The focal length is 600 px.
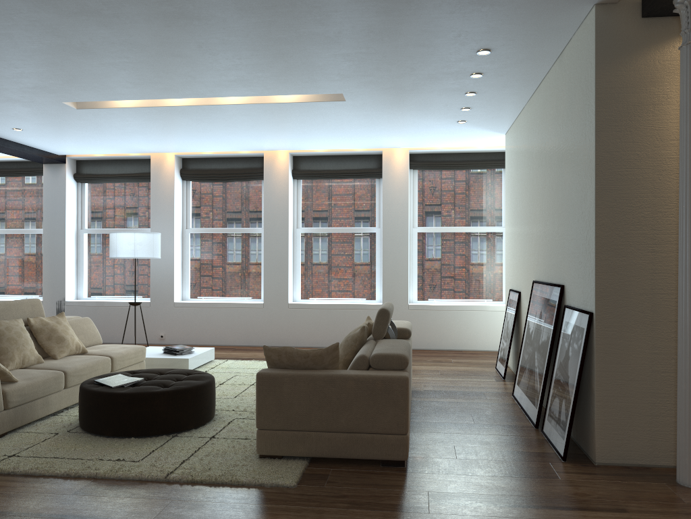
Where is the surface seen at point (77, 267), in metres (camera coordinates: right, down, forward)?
(-4.48, 0.14, 9.99)

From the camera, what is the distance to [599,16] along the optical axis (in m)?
3.90

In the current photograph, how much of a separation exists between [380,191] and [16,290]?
251 inches

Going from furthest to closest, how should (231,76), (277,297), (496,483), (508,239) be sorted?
(277,297) > (508,239) > (231,76) > (496,483)

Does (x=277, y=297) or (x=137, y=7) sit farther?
(x=277, y=297)

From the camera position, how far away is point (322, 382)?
3873 millimetres

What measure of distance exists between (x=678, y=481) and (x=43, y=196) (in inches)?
375

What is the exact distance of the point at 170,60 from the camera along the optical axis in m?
5.01

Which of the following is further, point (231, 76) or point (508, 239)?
point (508, 239)

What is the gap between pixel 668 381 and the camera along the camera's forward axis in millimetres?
3838

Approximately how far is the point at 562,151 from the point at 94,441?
418 centimetres

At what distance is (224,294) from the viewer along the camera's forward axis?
382 inches

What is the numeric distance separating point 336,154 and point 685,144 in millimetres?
6292

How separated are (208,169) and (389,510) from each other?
7.48m

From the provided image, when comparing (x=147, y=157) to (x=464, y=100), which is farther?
(x=147, y=157)

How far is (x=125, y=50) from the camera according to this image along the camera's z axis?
4.78 m

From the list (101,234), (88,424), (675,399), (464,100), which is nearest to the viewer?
(675,399)

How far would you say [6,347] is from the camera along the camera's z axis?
5.06 m

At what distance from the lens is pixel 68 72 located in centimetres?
534

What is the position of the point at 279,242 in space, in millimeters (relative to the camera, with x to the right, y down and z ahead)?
(-1016, -266, 9245)

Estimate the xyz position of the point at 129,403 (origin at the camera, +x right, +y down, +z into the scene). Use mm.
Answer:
(-1576, 1045, 4362)

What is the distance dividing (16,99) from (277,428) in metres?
4.69

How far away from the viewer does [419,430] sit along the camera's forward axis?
4666mm
